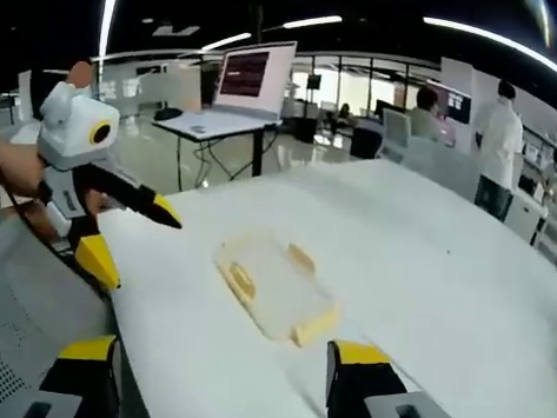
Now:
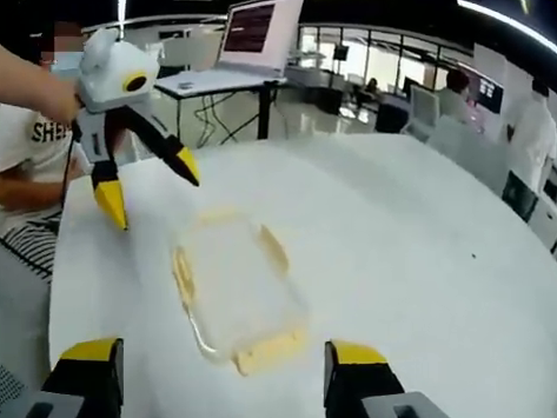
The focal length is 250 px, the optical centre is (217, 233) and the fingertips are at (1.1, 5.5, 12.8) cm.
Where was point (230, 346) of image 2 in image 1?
[283, 329]
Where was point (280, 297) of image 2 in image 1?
[311, 292]
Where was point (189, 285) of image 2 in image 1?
[248, 288]
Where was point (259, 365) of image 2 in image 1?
[309, 340]
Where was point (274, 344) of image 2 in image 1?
[316, 326]
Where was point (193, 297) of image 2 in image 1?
[254, 296]
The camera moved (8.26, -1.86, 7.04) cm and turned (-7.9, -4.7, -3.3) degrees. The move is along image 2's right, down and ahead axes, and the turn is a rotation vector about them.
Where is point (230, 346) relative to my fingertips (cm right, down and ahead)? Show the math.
Same point in image 1: (283, 329)
Lens distortion: too large to triangulate
Estimated depth ≈ 19.7 cm
Right of the camera ≈ 1.1 cm
Down from the camera ≈ 9.6 cm
Offset = (right, down, depth) − fingertips = (1.1, 9.6, 19.7) − (1.1, 5.5, 12.8) = (0.0, 4.1, 6.9) cm
Between the fingers? no
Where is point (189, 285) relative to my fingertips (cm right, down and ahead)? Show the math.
Same point in image 1: (248, 288)
Lens distortion: small
Without the rotation = (248, 288) rotated by (7.9, 4.7, 3.3) degrees = (266, 255)
Parallax in x = 266 − 189 = 77 px
Pixels from centre = 266 − 217 = 49 px
Depth = (focal length × move right − pixels from centre × move ahead) ÷ parallax = (250 × 8.26 − 49 × 7.04) ÷ 77 = (2065 − 344.96) ÷ 77 = 1720.04 ÷ 77 = 22.3 cm
Right of the camera = (x − centre x) × depth ÷ focal length = (189 − 217) × 22.3 ÷ 250 = -2.5 cm
Down from the camera = (y − centre y) × depth ÷ focal length = (285 − 233) × 22.3 ÷ 250 = 4.6 cm
Offset = (right, down, depth) − fingertips = (-2.5, 4.6, 22.3) − (1.1, 5.5, 12.8) = (-3.6, -0.9, 9.5) cm
Between the fingers? no
